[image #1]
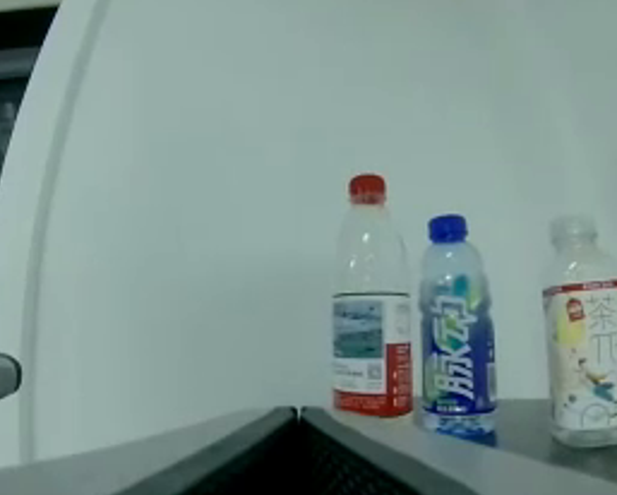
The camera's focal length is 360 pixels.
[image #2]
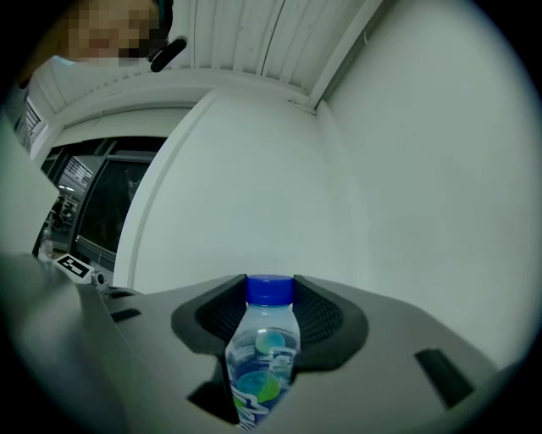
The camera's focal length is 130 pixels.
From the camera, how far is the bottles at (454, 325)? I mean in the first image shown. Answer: It's 31.2 centimeters away.
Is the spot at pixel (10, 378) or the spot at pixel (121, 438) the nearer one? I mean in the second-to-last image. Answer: I'd say the spot at pixel (10, 378).
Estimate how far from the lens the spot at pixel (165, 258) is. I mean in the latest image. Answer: The spot at pixel (165, 258) sits about 40.9 centimeters away.
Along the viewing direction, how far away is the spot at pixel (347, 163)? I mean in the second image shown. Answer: Close to 64.0 centimeters.
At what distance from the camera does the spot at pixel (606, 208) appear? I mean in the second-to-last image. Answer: Approximately 53.1 centimeters.
